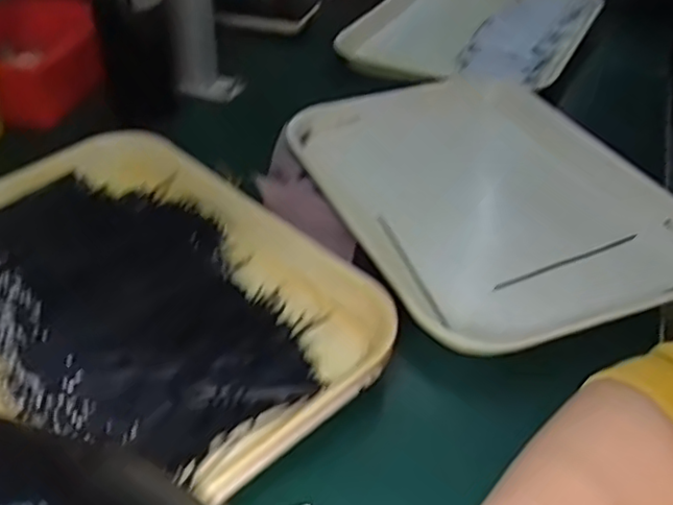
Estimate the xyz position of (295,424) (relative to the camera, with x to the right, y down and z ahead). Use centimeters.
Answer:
(-2.1, 8.8, 34.1)

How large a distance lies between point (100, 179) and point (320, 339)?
0.23 m

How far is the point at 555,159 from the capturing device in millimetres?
593

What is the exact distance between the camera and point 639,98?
757 millimetres

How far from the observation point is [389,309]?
391mm

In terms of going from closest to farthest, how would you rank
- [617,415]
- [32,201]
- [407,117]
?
[617,415] → [32,201] → [407,117]

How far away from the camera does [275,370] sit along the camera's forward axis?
364 mm

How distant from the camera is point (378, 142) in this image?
644 millimetres

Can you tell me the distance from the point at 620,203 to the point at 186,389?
0.38 m

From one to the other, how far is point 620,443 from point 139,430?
221 millimetres

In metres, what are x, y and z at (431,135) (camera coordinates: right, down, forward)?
(0.086, -0.106, 0.632)

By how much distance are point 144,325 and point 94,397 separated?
5.5 cm

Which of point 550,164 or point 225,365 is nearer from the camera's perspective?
point 225,365

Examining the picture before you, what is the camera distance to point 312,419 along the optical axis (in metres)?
0.34

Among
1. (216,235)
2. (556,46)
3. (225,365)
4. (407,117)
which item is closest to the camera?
(225,365)

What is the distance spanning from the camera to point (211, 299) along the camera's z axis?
0.40 metres

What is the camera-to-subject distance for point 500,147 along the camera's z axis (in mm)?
615

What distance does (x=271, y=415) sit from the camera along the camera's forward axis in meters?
0.35

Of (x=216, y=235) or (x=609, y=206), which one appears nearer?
(x=216, y=235)

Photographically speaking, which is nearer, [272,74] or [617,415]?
[617,415]

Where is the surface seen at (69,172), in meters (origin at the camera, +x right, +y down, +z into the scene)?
(-0.203, -0.060, 0.506)

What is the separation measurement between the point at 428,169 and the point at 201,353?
345 millimetres

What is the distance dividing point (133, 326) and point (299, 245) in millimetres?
118
